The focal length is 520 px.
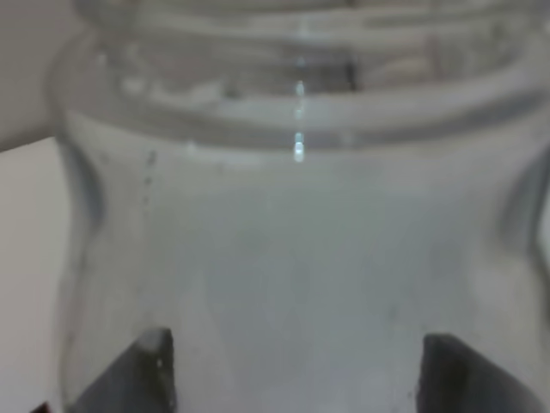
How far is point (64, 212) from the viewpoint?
10.86 inches

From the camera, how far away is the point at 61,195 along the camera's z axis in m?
0.28

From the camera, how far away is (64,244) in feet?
0.88

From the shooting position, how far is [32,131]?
297 millimetres

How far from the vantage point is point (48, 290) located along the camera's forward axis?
25.8 centimetres

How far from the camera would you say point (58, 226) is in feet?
0.90
